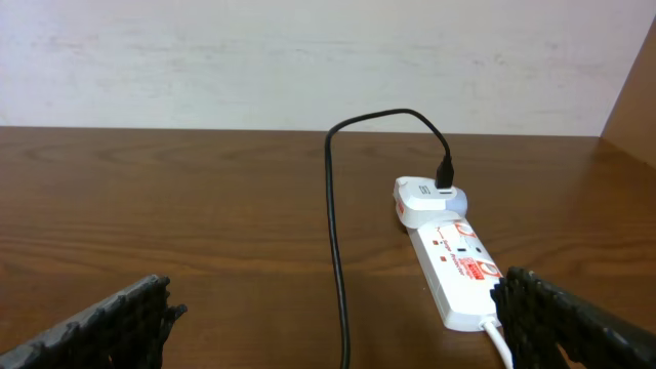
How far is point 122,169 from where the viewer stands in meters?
0.477

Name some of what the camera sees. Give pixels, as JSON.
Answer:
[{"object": "cable", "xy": [333, 226]}]

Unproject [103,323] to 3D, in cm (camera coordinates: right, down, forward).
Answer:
(-5.0, 3.2, 7.4)

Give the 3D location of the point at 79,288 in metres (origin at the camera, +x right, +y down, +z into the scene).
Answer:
(-0.221, 0.095, 0.297)

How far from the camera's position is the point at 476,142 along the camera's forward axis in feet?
1.946

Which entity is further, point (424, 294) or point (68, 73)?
point (68, 73)

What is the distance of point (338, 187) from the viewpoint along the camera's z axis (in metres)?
0.452

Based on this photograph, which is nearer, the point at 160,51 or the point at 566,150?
the point at 160,51

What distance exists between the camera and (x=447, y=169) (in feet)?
1.124

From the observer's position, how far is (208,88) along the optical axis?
22.41 inches

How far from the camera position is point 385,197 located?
1.416 feet

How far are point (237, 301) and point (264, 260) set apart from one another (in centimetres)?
5.3

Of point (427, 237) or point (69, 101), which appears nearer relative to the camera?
point (427, 237)

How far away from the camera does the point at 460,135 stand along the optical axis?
2.017 feet

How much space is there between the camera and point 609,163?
0.543 metres

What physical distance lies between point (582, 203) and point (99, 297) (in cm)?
56.7

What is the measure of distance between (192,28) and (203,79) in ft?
0.262

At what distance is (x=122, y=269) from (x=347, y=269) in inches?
8.58
